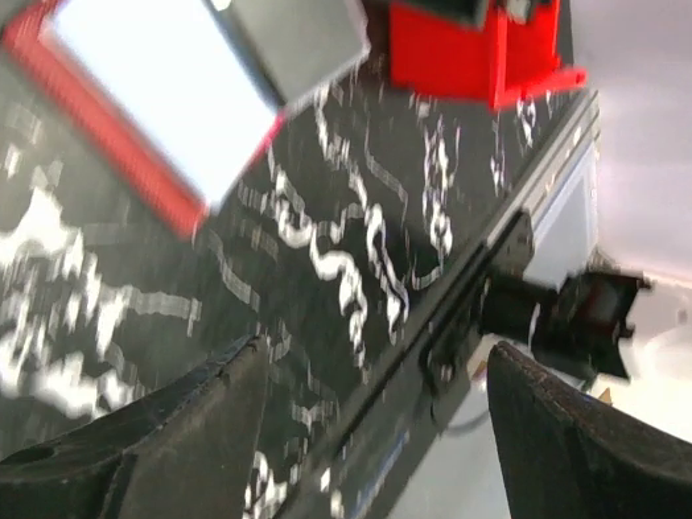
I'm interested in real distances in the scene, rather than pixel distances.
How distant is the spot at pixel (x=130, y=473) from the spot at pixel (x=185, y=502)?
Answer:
2.2 cm
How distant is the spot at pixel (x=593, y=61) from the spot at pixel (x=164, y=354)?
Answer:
55.8 cm
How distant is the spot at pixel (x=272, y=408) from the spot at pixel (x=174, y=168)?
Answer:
16.3 cm
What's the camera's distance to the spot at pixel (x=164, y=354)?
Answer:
28.0 cm
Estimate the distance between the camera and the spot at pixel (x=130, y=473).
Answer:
7.1 cm
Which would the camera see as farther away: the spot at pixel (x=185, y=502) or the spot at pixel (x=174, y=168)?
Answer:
The spot at pixel (x=174, y=168)
